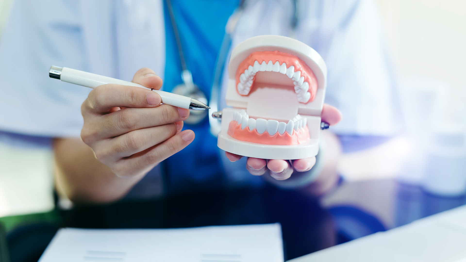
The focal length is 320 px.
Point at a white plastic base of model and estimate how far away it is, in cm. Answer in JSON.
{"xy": [267, 148], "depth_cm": 21.7}
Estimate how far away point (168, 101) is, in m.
0.23
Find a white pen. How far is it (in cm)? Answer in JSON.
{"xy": [105, 79], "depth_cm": 23.1}
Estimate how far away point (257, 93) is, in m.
0.26
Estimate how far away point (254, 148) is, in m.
0.22
